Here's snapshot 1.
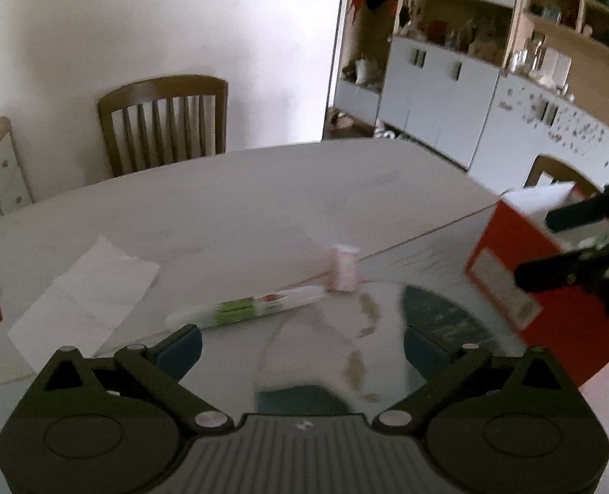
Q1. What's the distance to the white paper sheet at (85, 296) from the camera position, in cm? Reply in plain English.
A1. From the lens, the white paper sheet at (85, 296) is about 25.6 cm away.

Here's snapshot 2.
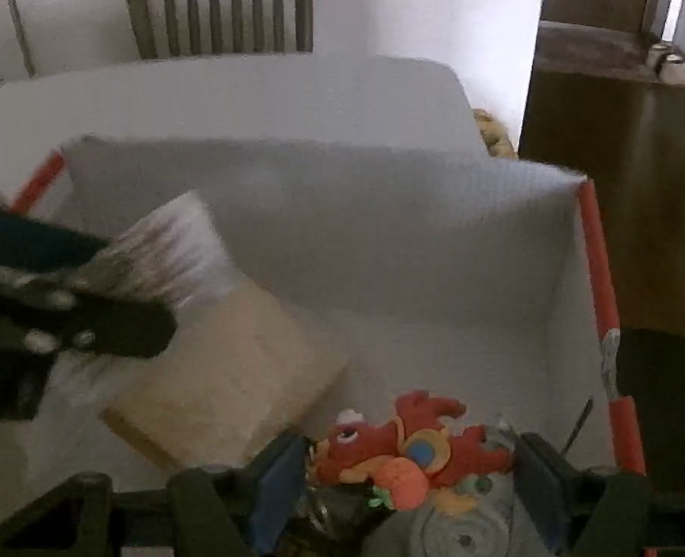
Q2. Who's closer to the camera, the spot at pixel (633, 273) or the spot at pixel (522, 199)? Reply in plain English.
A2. Between the spot at pixel (633, 273) and the spot at pixel (522, 199), the one that comes first in depth is the spot at pixel (522, 199).

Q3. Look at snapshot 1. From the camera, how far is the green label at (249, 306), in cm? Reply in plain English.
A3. As far as I can tell, the green label at (249, 306) is 25.9 cm from the camera.

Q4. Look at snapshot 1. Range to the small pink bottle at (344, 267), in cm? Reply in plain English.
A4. From the lens, the small pink bottle at (344, 267) is about 29.5 cm away.

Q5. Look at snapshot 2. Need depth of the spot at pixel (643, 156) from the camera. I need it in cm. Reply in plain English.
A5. Relative to the camera, the spot at pixel (643, 156) sits at a depth of 180.0 cm.

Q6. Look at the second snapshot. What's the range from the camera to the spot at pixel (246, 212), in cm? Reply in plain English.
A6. The camera is separated from the spot at pixel (246, 212) by 29.0 cm.

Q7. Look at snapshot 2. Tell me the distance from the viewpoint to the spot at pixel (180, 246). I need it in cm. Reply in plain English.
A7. From where the picture was taken, the spot at pixel (180, 246) is about 17.4 cm away.

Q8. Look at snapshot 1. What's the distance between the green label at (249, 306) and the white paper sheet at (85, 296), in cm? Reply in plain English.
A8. Measured in 3D, the distance from the green label at (249, 306) to the white paper sheet at (85, 296) is 17.2 cm.

